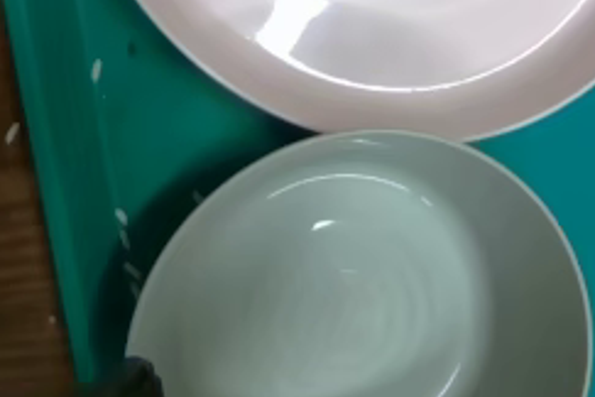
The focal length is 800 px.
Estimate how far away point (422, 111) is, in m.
0.24
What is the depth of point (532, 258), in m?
0.23
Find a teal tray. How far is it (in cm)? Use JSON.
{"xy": [148, 133], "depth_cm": 22.6}
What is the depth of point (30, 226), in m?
0.22
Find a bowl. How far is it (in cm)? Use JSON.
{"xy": [361, 329], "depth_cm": 24.4}
